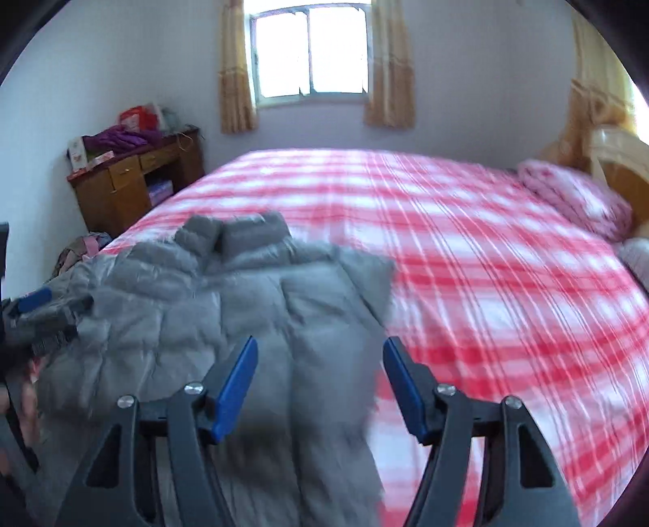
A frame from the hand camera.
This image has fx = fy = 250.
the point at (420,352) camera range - 9.3 in
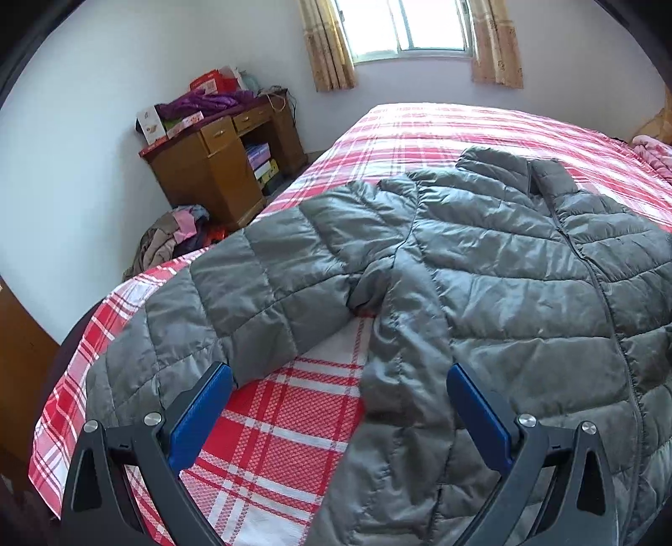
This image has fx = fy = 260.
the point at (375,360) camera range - 6.1 in
